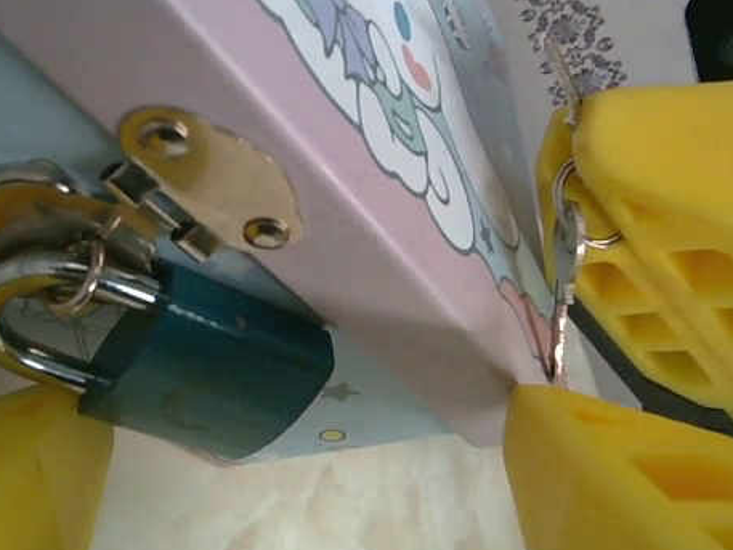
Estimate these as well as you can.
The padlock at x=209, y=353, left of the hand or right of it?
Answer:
Left
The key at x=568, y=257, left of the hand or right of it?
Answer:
Right
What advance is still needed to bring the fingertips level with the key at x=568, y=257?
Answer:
0.9in
